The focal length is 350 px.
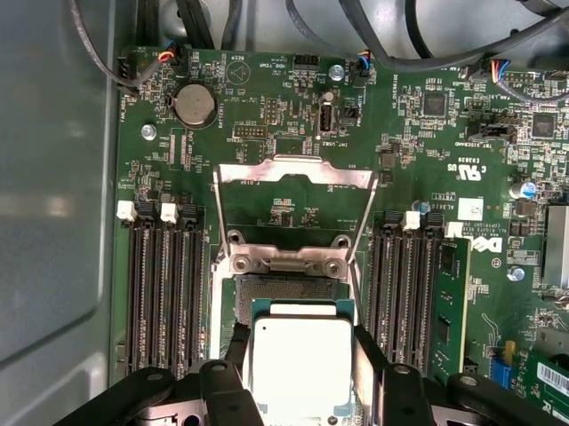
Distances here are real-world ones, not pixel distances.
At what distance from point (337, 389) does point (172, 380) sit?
76mm

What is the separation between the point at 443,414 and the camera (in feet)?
0.32

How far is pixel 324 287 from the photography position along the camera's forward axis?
172mm

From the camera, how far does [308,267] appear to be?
0.18 meters

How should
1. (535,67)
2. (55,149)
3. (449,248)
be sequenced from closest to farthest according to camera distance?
(55,149) → (449,248) → (535,67)

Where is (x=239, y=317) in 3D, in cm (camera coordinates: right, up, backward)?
(-2.1, -4.8, -17.4)

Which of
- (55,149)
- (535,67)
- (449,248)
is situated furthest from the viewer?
(535,67)

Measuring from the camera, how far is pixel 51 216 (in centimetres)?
13.6

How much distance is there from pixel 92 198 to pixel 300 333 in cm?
11.5

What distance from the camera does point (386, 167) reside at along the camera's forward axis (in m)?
0.18

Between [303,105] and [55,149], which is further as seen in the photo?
[303,105]

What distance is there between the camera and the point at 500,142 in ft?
0.60

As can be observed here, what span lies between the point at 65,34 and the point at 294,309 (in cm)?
14.5

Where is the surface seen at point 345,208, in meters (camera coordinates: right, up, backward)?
(0.033, 0.006, -0.184)

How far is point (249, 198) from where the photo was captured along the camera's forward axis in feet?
0.60

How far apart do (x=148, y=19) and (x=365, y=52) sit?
121mm

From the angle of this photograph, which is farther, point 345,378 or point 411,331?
point 411,331

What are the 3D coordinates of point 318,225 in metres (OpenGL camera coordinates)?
(0.019, -0.003, -0.184)

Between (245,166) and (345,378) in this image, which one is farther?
(245,166)

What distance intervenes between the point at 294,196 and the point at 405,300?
0.08 m

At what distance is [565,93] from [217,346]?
0.720 feet

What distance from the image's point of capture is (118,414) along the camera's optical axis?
85mm

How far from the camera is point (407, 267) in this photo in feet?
0.59
